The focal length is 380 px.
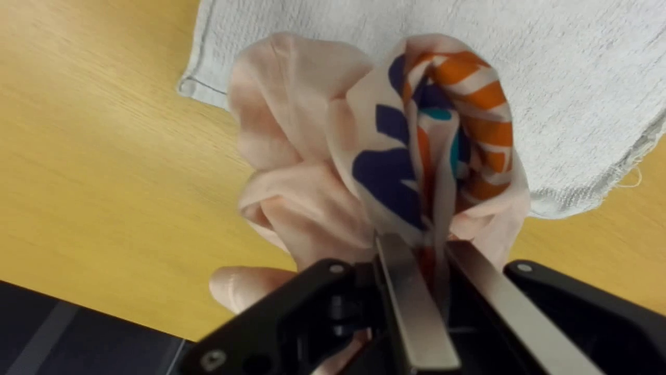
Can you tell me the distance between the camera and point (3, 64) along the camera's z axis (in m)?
0.309

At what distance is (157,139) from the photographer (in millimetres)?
351

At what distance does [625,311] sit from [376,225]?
76mm

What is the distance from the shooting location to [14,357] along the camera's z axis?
1853mm

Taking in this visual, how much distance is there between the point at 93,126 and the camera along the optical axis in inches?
13.33

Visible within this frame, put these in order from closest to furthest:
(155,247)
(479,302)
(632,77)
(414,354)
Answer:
(414,354) < (479,302) < (632,77) < (155,247)

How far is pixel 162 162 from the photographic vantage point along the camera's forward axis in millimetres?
362

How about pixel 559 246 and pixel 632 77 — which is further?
pixel 559 246

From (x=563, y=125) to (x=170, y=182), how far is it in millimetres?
371

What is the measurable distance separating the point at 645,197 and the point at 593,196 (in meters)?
0.053

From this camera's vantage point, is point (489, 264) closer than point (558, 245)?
Yes

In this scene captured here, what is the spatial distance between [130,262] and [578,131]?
1.540 feet

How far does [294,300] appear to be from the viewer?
0.333 ft

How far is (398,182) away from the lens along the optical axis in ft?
0.458

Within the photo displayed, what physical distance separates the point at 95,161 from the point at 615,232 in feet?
1.769

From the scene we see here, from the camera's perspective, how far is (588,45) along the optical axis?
11.99 inches

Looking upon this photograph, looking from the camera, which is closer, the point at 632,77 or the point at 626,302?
the point at 626,302

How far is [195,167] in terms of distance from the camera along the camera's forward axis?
0.366 m

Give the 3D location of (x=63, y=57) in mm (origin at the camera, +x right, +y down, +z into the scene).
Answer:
(-219, -106, 308)

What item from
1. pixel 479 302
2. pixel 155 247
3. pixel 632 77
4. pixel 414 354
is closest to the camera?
pixel 414 354

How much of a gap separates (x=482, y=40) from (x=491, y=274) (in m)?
0.251

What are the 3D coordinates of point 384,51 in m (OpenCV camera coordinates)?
(0.041, -0.113, 0.313)

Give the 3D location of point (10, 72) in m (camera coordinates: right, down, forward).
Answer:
(-0.265, -0.096, 0.313)
